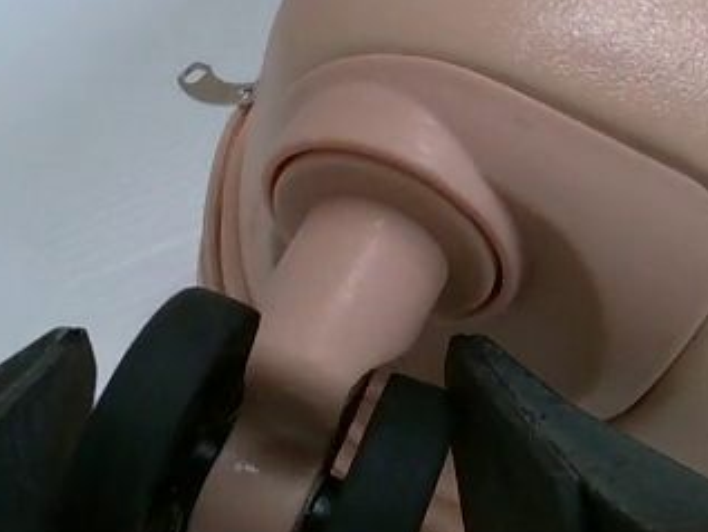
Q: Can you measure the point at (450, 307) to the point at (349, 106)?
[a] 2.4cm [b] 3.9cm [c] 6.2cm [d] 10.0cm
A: [b] 3.9cm
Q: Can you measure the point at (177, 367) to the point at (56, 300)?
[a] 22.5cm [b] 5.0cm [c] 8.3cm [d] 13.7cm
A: [a] 22.5cm
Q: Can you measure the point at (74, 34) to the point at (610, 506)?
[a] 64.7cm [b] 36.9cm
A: [b] 36.9cm
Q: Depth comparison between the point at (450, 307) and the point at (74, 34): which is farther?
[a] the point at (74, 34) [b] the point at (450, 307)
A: [a] the point at (74, 34)
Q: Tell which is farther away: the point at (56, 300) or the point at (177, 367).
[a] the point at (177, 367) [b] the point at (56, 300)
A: [b] the point at (56, 300)
